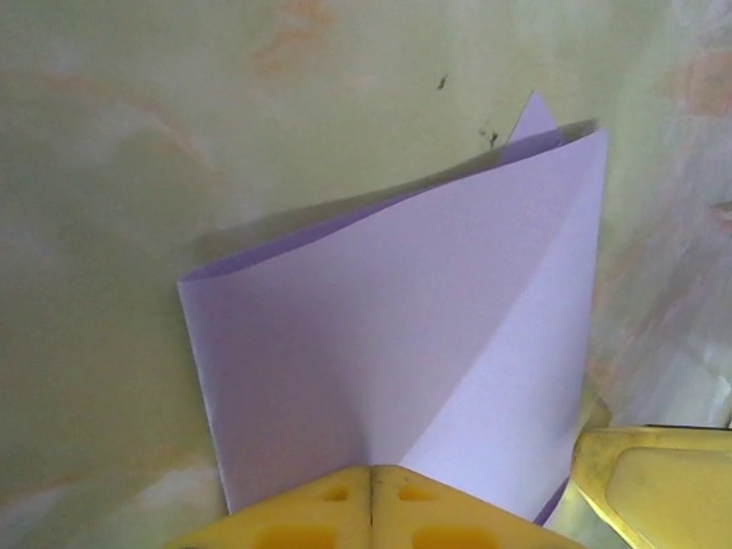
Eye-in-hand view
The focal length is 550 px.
- Which one is farther, camera-wise: the point at x=700, y=402 or the point at x=323, y=266?
= point at x=700, y=402
- Which one is farther, camera-wise: the point at x=713, y=27 or the point at x=423, y=521?
= point at x=713, y=27
- Which one is farther, camera-wise: the point at x=596, y=181 or the point at x=368, y=365?
= point at x=596, y=181
- Estimate depth: the point at x=555, y=117. [cm]
= 10.7
- I'm wondering how far the point at x=423, y=521 is from the point at x=555, y=117. [cm]
= 7.8
- How much distance lies between the point at x=713, y=27 and the point at x=368, y=365, point to point? [cm]
= 14.1
- Estimate the true distance between the point at x=700, y=402 and the point at x=323, y=266. [cm]
= 25.7
